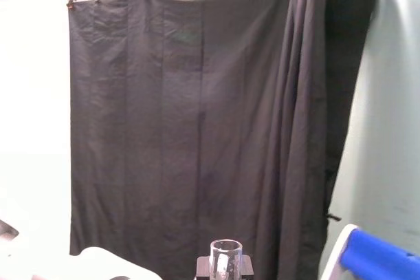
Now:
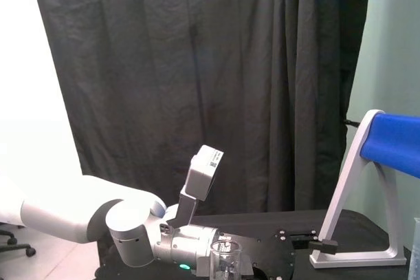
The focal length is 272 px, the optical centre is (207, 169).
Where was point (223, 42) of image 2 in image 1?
[227, 130]
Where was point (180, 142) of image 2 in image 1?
[173, 211]
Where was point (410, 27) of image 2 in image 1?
[383, 146]
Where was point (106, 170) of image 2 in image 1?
[97, 226]
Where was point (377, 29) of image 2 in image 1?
[357, 140]
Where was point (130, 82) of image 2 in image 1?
[137, 149]
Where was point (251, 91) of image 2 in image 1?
[246, 175]
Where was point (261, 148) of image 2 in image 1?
[249, 229]
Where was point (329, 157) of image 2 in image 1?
[311, 248]
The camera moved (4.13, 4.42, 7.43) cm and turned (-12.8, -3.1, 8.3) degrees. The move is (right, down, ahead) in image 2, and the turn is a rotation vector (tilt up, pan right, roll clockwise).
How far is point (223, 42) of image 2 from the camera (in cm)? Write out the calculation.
Same point in image 1: (227, 130)
Lens distortion: small
With the camera's turn undone = (227, 130) rotated by (12.8, 3.1, -8.3) degrees = (233, 61)
Disparity in y = 61 - 42 = 19 px
Pixels from centre = 61 - 169 = -108 px
Depth = (focal length * move down - pixels from centre * move ahead) / disparity = (272 * 4.42 - (-108) * 7.43) / 19 = (1202.24 - (-802.44)) / 19 = 2004.68 / 19 = 105.5 cm
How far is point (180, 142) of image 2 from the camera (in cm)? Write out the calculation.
Same point in image 1: (173, 211)
Lens distortion: small
With the camera's turn undone = (173, 211) rotated by (12.8, 3.1, -8.3) degrees = (190, 153)
Disparity in y = 153 - 142 = 11 px
Pixels from centre = 153 - 169 = -16 px
Depth = (focal length * move down - pixels from centre * move ahead) / disparity = (272 * 4.42 - (-16) * 7.43) / 11 = (1202.24 - (-118.88)) / 11 = 1321.12 / 11 = 120.1 cm
